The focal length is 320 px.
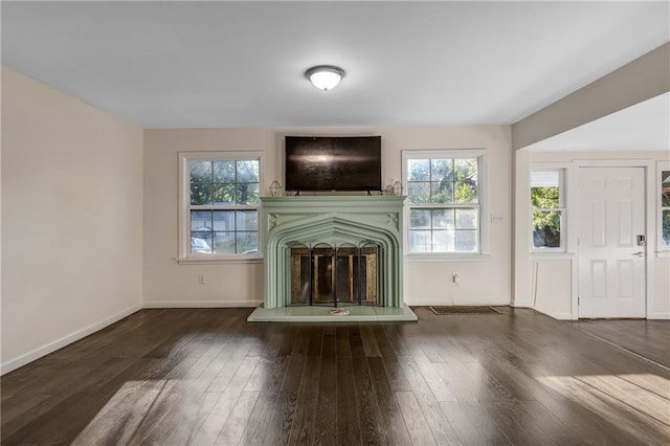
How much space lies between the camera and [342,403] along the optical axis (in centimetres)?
210

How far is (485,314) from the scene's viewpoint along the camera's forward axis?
4.06 meters

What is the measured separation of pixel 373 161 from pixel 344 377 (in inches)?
109

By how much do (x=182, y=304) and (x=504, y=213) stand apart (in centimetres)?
462

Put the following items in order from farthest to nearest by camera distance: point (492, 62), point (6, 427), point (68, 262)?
point (68, 262) → point (492, 62) → point (6, 427)

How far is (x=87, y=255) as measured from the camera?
347cm

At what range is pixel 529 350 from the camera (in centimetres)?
297

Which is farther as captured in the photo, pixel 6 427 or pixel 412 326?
pixel 412 326

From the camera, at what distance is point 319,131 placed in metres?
4.43

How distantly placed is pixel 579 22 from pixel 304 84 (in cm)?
209

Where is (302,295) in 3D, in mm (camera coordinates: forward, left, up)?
(4336, 443, -978)

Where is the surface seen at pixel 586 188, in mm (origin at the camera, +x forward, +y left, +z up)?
(4535, -3541, 479)

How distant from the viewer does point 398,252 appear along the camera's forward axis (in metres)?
4.25

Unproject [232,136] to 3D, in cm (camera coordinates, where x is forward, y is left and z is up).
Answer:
(450, 142, 121)

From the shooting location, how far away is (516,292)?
4379mm

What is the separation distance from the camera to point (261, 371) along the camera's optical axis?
2.57m

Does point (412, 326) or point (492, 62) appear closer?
point (492, 62)

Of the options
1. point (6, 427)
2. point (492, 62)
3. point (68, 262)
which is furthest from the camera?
point (68, 262)

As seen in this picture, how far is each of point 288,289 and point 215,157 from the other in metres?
2.10

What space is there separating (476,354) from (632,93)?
99.3 inches

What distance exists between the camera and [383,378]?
2.42m

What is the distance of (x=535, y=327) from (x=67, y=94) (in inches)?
216
